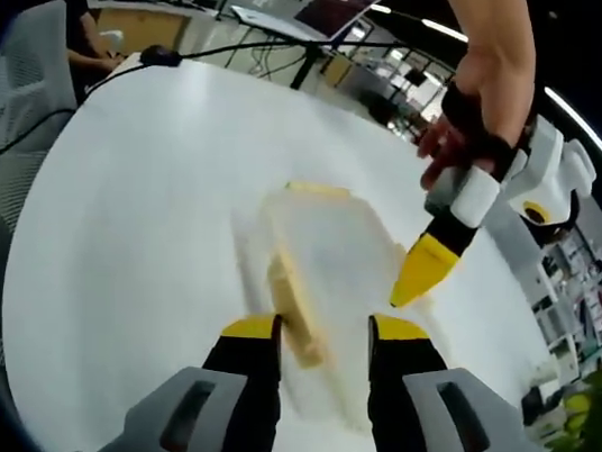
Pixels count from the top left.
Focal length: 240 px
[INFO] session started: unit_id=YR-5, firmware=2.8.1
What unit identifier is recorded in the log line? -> The recorded unit identifier is YR-5.
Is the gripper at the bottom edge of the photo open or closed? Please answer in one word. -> Open
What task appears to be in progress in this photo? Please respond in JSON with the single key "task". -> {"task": "handling a pale object on a table with grippers"}
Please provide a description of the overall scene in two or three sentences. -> The photo shows a white table in an indoor workspace, with a blurred, pale object with yellowish parts lying on it. Two dark gripper fingers with yellow tips extend from the bottom edge, while a hand and another yellow-tipped device are visible on the right. A chair, part of a person and various office furnishings can be seen in the background.
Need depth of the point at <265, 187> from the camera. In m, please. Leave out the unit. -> 0.268
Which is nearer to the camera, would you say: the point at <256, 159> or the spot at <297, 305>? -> spot at <297, 305>
